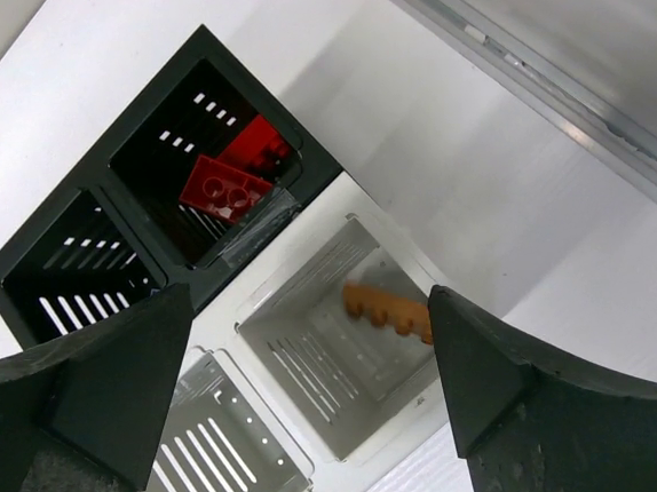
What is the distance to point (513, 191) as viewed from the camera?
0.303 meters

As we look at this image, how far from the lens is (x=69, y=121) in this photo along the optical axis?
40.3 centimetres

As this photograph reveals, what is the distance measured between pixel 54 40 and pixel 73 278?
0.269 meters

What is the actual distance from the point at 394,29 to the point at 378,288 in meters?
0.194

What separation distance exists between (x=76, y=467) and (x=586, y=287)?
29.5 centimetres

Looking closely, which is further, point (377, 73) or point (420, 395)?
point (377, 73)

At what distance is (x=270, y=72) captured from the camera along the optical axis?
0.356 metres

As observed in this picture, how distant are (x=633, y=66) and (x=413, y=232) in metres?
0.171

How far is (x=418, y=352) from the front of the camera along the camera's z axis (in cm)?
29.6

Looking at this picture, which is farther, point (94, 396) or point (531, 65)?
point (531, 65)

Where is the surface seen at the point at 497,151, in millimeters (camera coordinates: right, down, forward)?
(116, -65, 308)

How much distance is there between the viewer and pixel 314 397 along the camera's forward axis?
217 mm

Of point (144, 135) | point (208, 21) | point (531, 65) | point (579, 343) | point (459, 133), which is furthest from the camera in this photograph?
point (208, 21)

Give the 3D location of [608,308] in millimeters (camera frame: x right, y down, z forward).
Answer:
(177, 40, 284)

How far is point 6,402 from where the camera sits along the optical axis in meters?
0.065

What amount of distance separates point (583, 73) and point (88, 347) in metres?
0.353

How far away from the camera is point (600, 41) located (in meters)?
0.280

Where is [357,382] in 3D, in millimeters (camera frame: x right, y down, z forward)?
(19, 88, 290)

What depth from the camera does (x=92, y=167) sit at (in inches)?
9.21

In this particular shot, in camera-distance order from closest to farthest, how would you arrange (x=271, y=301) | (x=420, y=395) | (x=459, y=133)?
1. (x=420, y=395)
2. (x=271, y=301)
3. (x=459, y=133)

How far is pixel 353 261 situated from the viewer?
277 mm

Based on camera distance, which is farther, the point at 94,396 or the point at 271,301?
the point at 271,301

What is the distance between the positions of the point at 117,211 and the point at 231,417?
168 mm
